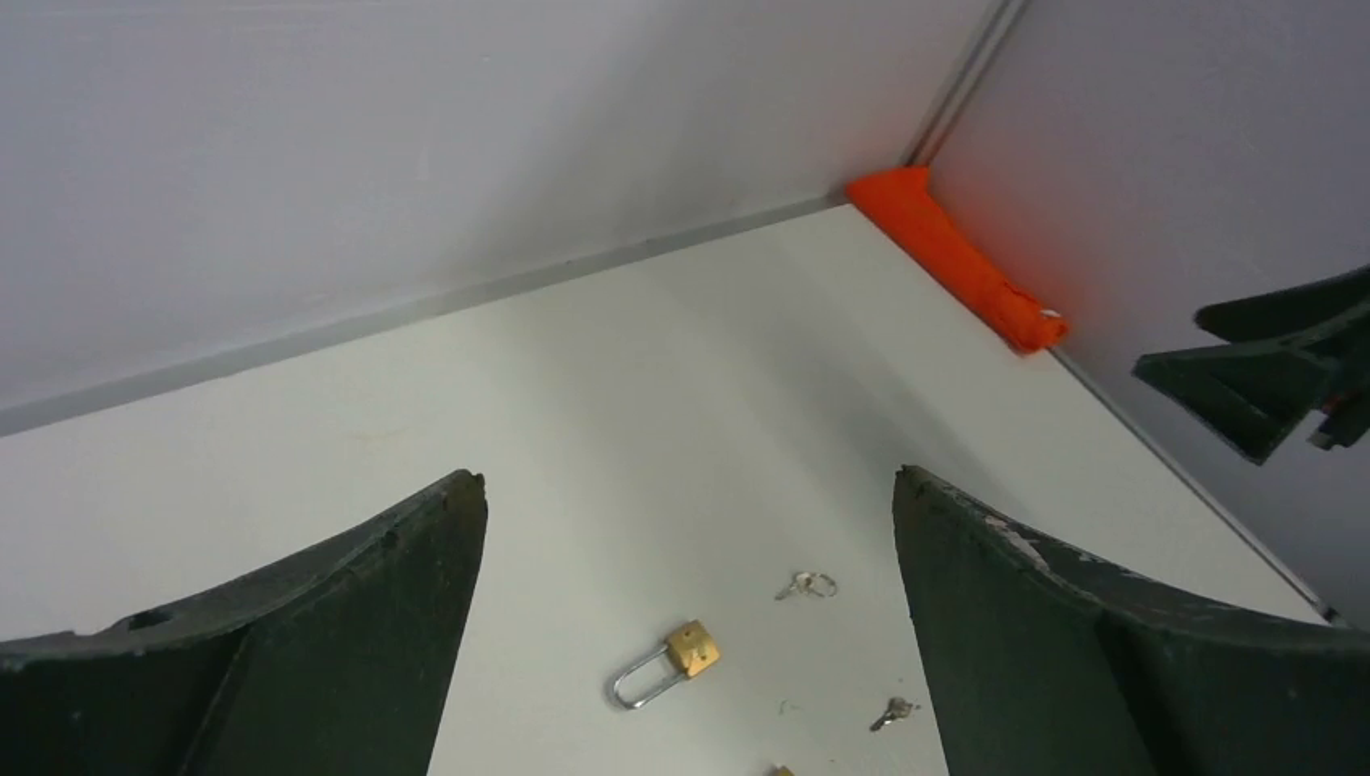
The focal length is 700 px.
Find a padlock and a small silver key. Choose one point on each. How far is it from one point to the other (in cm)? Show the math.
Padlock: pixel (687, 647), depth ≈ 45.4 cm
Small silver key: pixel (897, 712), depth ≈ 47.7 cm
Offset across the image ≈ 15.4 cm
Depth offset = 47.7 - 45.4 = 2.3 cm
Total distance = √(offset across the image² + depth offset²) = √(15.4² + 2.3²) = 15.6 cm
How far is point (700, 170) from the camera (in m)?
0.690
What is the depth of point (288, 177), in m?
0.449
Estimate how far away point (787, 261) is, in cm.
74.2
